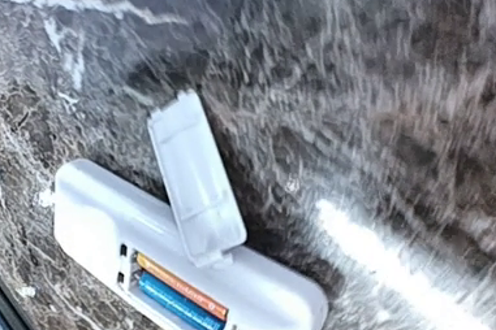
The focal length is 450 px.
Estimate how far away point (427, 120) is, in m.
0.108
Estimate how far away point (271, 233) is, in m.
0.147
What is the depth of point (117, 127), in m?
0.190
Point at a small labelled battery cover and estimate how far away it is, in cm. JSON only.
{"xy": [203, 205], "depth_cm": 14.9}
